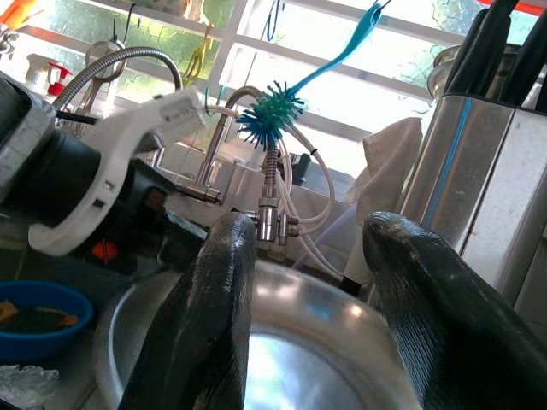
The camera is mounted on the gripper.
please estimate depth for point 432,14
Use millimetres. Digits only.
629
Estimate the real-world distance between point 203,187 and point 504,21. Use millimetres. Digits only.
451
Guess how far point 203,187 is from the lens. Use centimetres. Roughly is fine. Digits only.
59
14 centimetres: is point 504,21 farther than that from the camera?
yes
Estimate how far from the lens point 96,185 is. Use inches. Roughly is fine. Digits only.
6
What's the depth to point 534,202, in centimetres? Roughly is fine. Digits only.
27
